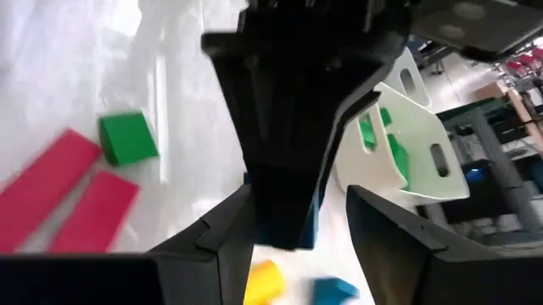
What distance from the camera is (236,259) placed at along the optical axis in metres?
0.077

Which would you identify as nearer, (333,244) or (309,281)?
(309,281)

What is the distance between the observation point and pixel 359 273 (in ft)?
1.046

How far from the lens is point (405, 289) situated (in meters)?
0.068

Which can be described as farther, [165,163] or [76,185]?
[165,163]

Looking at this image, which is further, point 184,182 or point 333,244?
point 333,244

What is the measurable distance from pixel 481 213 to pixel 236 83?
2.793 metres

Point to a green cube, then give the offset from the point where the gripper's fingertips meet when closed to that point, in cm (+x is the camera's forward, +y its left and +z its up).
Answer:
(127, 138), offset (8.5, 11.1, 2.9)

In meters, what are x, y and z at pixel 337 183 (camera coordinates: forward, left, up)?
(0.353, -0.085, -0.039)

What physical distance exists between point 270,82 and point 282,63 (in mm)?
11

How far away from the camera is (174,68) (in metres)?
0.269

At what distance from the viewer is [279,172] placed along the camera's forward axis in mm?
98

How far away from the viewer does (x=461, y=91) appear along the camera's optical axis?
139.37 inches

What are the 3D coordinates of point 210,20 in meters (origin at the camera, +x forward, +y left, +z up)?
(0.329, 0.071, 0.158)

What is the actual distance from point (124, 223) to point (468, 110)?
3.091m

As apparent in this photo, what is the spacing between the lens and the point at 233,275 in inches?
2.92

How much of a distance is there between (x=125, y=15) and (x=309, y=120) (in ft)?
0.831

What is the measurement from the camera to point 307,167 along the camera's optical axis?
9.5 cm
